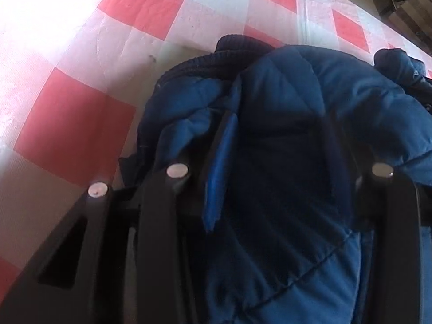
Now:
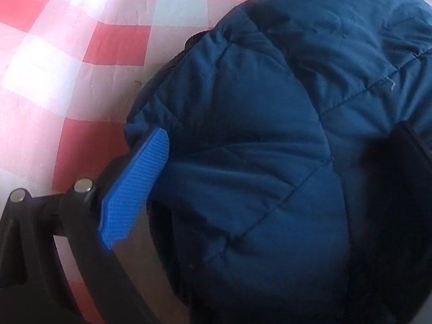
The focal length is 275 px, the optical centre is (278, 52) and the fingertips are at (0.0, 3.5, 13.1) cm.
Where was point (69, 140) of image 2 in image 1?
[52, 97]
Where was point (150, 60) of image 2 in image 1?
[172, 37]
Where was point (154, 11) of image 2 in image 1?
out of view
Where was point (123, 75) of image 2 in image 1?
[138, 43]
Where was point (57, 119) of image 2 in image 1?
[44, 65]
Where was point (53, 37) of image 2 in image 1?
out of view
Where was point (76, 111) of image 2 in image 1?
[69, 64]
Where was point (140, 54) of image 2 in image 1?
[164, 25]
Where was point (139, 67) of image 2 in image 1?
[158, 40]
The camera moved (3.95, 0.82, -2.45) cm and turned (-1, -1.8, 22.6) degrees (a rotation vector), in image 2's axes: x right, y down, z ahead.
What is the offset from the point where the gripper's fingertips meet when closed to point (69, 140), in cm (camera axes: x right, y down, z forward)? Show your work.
Same point in image 1: (52, 97)
Lens distortion: too large to triangulate
Depth by eye: about 13.9 cm
Right of the camera: about -14.1 cm
Down from the camera: about 5.9 cm
From the fingertips = (right, down, depth) - fingertips = (-14.1, 5.9, 13.9) - (0.0, 3.5, 13.1) = (-14.1, 2.4, 0.8) cm
Between the fingers? no
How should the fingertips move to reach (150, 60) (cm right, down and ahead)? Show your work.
Same point in image 1: (172, 37)
Lens distortion: too large to triangulate
Depth by eye: about 21.6 cm
Right of the camera: about -10.9 cm
Down from the camera: about 0.7 cm
From the fingertips = (right, down, depth) - fingertips = (-10.9, 0.7, 21.6) - (0.0, 3.5, 13.1) = (-10.9, -2.8, 8.5) cm
Between the fingers? no
